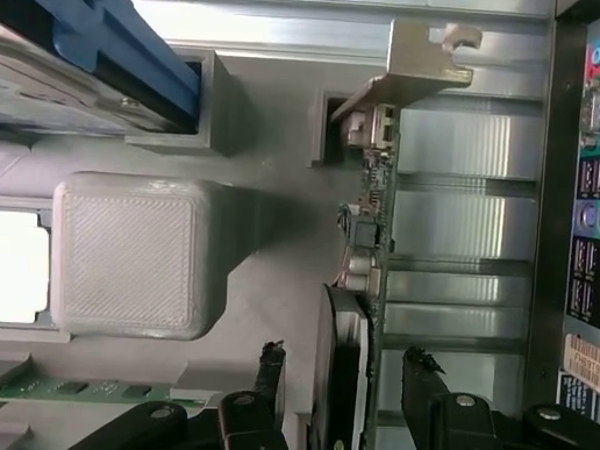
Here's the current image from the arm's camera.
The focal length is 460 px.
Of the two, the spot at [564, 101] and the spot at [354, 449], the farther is the spot at [564, 101].
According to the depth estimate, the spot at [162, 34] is 8.7 in from the camera.
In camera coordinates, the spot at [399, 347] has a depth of 9.0 in.
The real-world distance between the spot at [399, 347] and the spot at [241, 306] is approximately 3.2 in.
